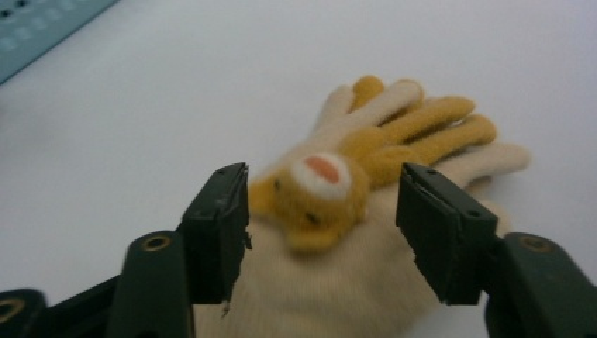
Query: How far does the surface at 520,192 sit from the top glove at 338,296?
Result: ~12.2 cm.
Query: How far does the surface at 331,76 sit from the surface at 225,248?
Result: ~18.0 cm.
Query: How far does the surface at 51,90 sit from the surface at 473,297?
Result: ~31.8 cm.
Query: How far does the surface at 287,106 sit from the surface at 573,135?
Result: ~17.6 cm.
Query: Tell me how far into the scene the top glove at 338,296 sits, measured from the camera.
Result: ~11.9 cm.
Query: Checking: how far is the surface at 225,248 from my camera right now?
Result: ~7.3 cm.
